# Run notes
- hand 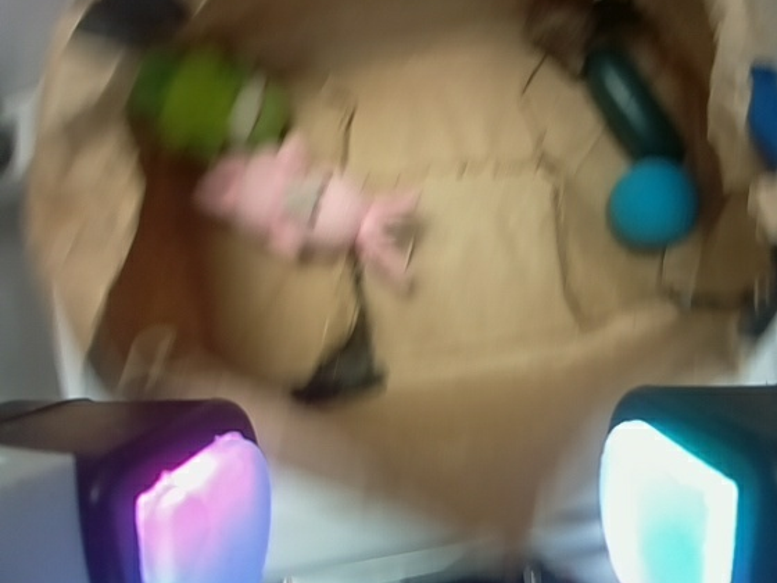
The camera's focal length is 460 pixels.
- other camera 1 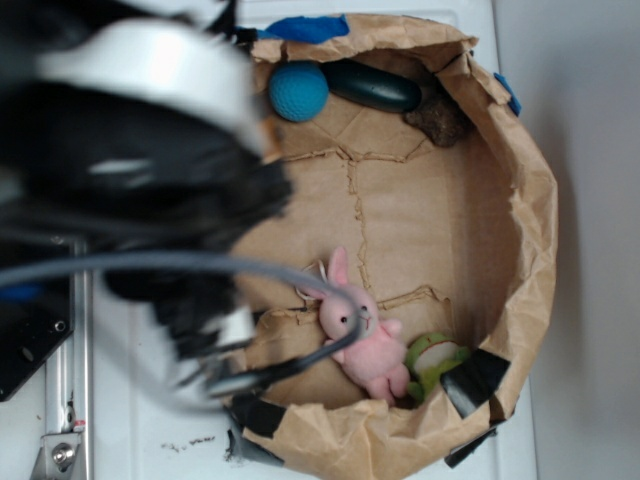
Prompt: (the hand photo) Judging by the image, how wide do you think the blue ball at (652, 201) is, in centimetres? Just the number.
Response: 3.9

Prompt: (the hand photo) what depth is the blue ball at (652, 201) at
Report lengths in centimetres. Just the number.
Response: 21.1

